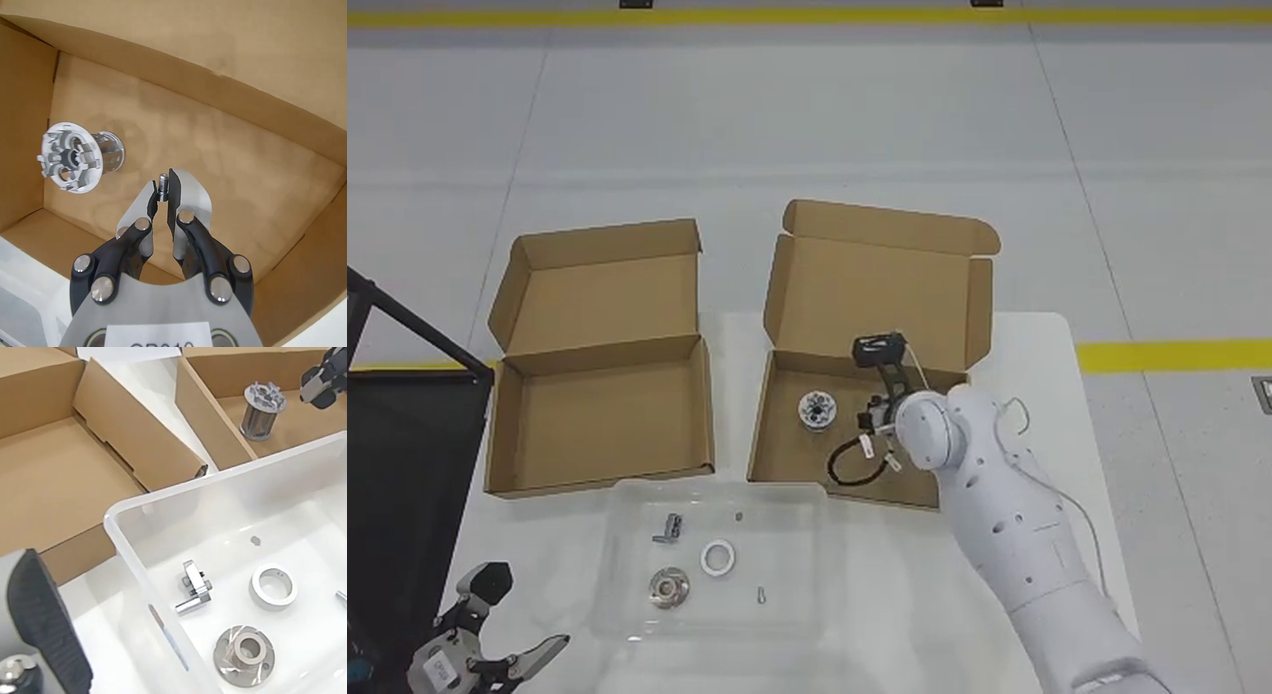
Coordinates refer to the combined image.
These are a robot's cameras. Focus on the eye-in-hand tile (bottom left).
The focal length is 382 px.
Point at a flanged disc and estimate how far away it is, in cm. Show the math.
Pixel: (246, 657)
Endpoints: (221, 634), (266, 678)
Size in the image = √((266 - 221)² + (678 - 634)²) = 63 px
True size ≈ 5.6 cm
Depth = focal length × true size / size in the image = 382 × 5.6 / 63 = 34.0 cm
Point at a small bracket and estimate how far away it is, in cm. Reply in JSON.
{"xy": [194, 591], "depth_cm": 37.0}
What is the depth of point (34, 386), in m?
0.431
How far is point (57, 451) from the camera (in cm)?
44.8
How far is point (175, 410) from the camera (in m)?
0.535
